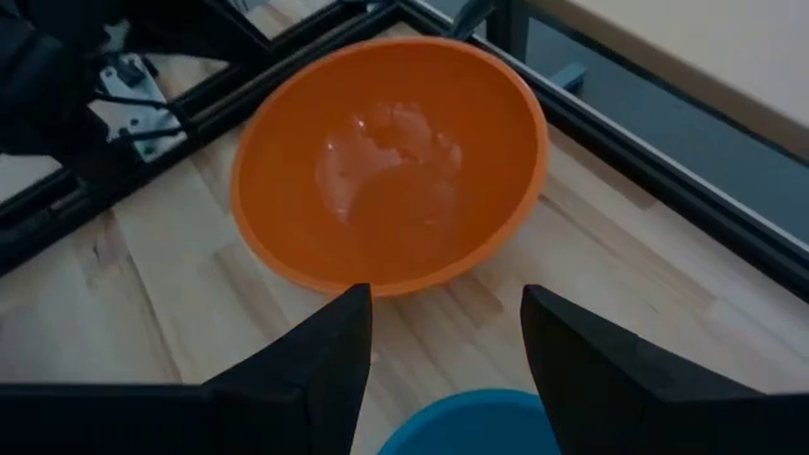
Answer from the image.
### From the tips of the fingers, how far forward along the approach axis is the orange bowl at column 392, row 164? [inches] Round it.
Looking down the gripper's axis, the fingertips are behind the orange bowl at column 392, row 164 by 11 in.

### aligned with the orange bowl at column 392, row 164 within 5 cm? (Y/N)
Y

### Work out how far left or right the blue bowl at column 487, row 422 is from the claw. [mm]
The left/right gap between the gripper fingers and the blue bowl at column 487, row 422 measures 34 mm right.

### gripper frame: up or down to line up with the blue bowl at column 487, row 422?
In the gripper frame, pointing straight at the blue bowl at column 487, row 422 requires the gripper to move down.

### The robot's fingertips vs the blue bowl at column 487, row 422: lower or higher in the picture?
The robot's fingertips are higher in the picture.

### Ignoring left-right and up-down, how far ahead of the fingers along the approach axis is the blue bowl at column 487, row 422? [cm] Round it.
The along-axis distance from the fingertips to the blue bowl at column 487, row 422 works out to 8 cm.

